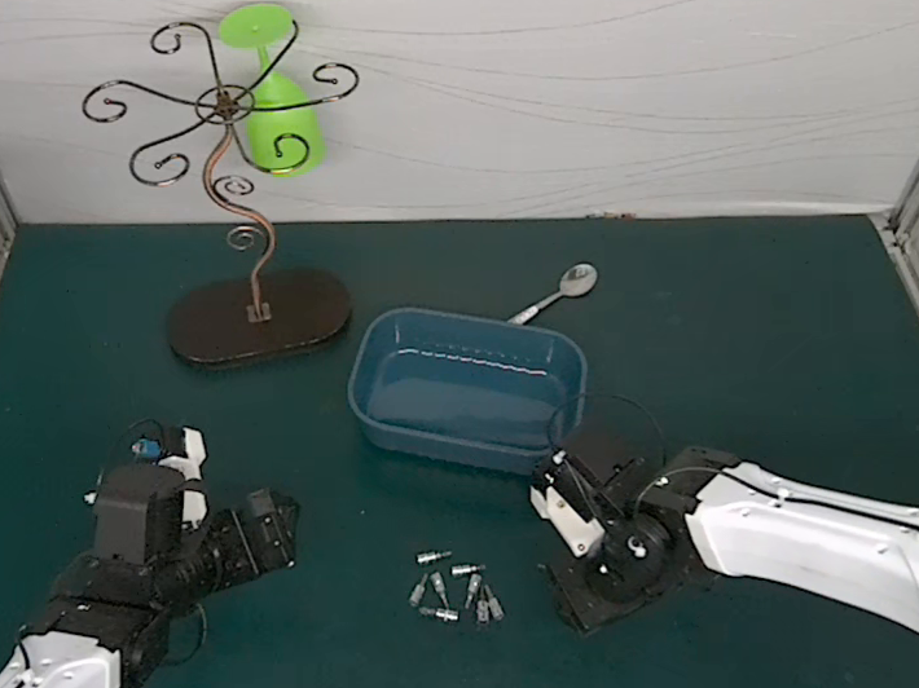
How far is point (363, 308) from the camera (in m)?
1.150
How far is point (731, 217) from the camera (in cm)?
127.2
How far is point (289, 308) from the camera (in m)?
1.133
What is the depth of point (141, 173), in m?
0.826
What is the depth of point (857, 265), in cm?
120.0
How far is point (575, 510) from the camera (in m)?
0.745
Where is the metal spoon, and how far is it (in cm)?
(579, 278), 116.1 cm
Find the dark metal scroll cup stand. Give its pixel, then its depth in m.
(223, 330), 1.093 m
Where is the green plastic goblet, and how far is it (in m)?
(282, 136), 0.846 m
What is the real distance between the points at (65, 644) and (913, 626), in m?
0.503
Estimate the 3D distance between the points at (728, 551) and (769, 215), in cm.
77.4
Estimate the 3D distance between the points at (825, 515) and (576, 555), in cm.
27.7
